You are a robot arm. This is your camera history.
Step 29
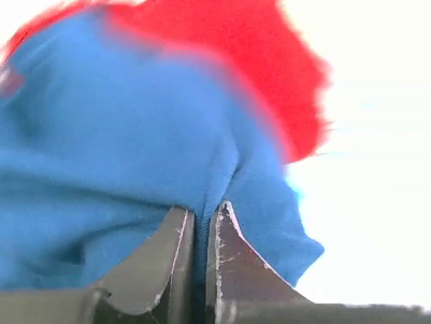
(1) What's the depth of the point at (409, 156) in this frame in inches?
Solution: 14.2in
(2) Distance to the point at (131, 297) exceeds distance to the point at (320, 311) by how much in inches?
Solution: 1.5in
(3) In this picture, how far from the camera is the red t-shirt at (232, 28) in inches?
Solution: 9.3in
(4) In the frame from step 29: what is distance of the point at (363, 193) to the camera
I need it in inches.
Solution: 14.2in
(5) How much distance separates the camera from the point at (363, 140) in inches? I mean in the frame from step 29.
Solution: 14.3in
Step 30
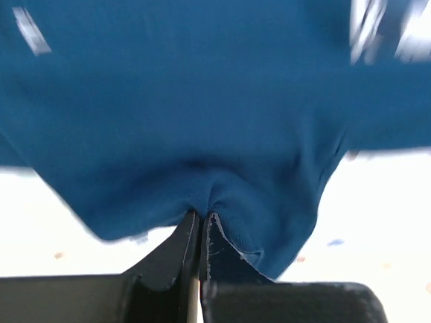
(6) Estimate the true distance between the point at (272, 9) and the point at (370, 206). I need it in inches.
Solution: 5.8in
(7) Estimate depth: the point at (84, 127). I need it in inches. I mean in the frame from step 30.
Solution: 6.8in
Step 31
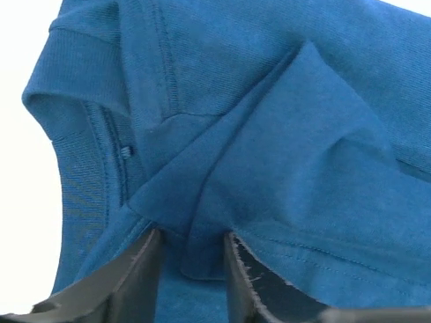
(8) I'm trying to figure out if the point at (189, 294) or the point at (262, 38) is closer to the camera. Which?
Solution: the point at (262, 38)
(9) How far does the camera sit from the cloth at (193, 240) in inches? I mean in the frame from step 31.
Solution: 5.6in
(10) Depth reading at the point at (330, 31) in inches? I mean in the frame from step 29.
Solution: 14.7in
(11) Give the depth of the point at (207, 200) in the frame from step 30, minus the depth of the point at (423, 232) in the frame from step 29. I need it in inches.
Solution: -7.0in
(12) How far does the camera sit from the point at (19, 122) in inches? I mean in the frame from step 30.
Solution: 6.7in
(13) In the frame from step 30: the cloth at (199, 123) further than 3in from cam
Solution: yes
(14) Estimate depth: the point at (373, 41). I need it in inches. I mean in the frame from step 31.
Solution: 5.1in
